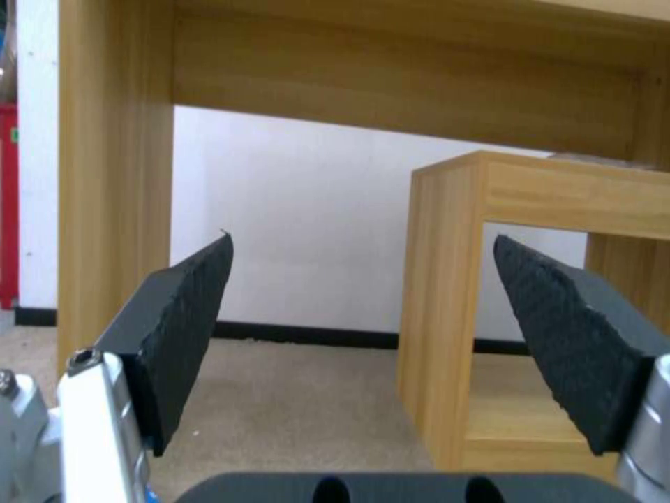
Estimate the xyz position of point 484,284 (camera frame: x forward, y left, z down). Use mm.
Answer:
(1276, -566, 92)

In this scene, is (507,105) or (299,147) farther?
(299,147)

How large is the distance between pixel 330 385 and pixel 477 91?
2.432ft

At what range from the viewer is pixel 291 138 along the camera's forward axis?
117.5 centimetres

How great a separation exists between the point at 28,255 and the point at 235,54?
90.1cm

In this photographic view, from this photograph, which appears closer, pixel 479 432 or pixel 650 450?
pixel 650 450

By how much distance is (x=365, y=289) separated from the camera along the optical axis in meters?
1.246

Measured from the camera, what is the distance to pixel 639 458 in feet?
0.236

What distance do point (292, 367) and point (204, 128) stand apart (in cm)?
67.0

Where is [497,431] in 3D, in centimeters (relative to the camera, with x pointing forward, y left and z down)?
(64.4, -31.3, 25.9)

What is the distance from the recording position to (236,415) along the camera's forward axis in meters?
0.795

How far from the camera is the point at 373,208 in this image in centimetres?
122.8

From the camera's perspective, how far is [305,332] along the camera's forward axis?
4.028 feet

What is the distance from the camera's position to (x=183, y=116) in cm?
113.0

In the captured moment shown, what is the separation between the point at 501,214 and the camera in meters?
0.577

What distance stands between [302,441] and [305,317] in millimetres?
517

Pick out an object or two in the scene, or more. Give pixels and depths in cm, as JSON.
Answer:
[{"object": "tall light-wood console table", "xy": [118, 168], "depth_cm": 64.5}]

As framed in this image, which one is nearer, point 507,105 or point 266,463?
point 266,463
